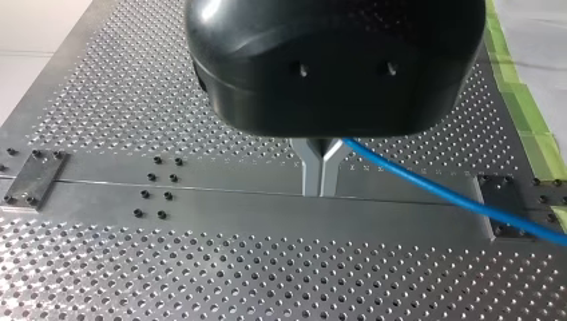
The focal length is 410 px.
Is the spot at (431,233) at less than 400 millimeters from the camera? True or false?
False
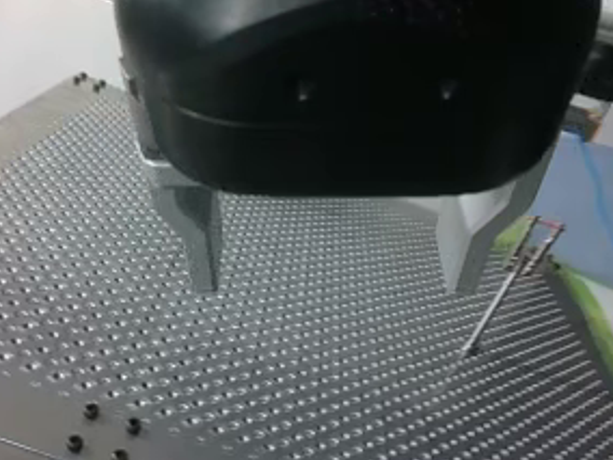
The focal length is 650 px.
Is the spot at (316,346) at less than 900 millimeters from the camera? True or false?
True
